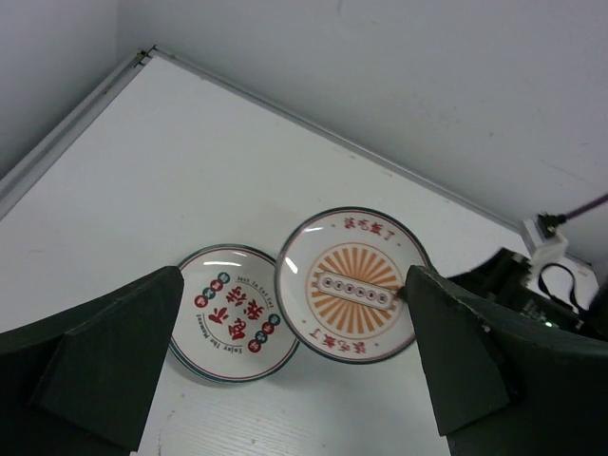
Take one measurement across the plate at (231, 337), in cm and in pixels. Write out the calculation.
Physical span ≈ 17.8 cm
Edges: (206, 248), (244, 381)
Span in the image = √((244 − 206)² + (381 − 248)²) = 138 px
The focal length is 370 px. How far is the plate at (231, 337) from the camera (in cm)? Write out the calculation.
Distance from the camera = focal length × physical span / span in the image = 370 × 17.8 / 138 = 47.7 cm
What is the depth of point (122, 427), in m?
0.102
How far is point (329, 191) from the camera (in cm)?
65.9
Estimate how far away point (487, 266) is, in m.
0.364
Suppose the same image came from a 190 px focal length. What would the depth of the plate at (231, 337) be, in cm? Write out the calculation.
Distance from the camera = focal length × physical span / span in the image = 190 × 17.8 / 138 = 24.5 cm
